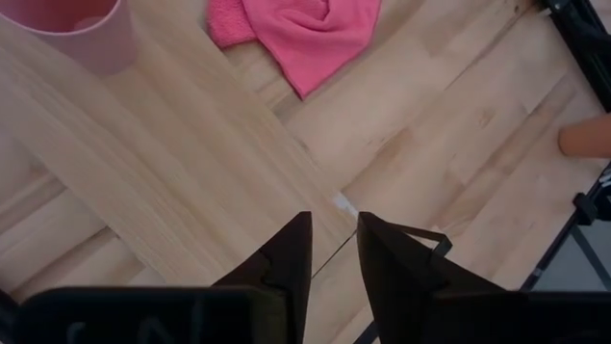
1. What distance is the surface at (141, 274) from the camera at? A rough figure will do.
0.34 m
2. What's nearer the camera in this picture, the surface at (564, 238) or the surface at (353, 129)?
the surface at (353, 129)
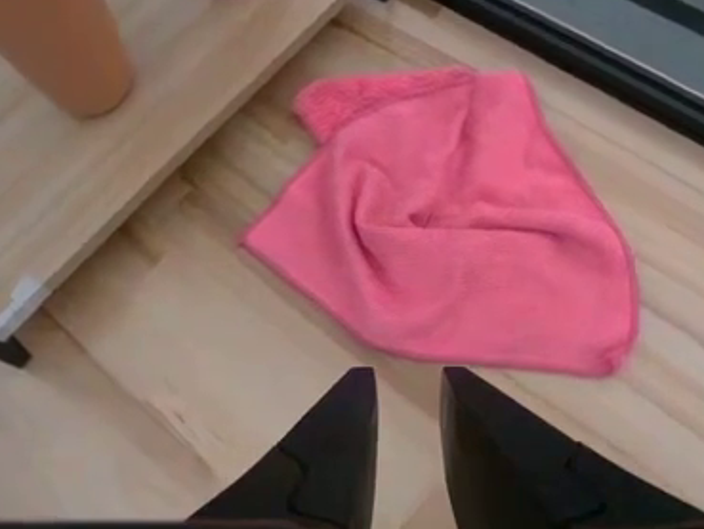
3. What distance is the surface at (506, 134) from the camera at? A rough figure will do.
0.45 m
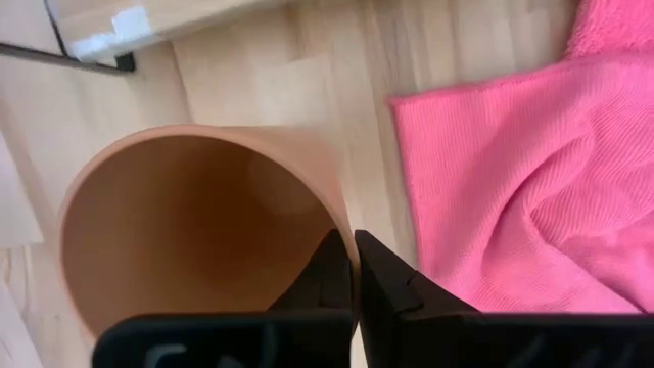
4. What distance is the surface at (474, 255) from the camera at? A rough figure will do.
0.19 m
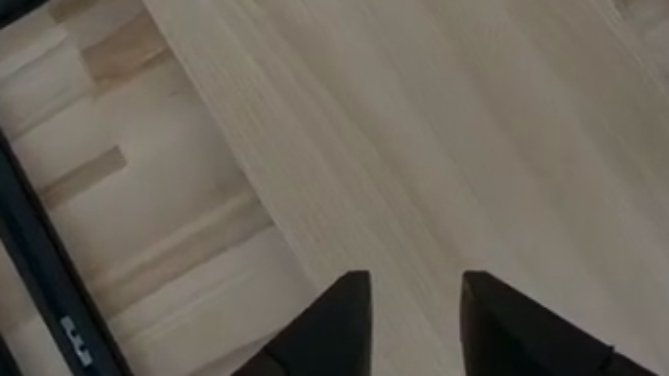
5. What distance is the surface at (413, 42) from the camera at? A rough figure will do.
0.31 m
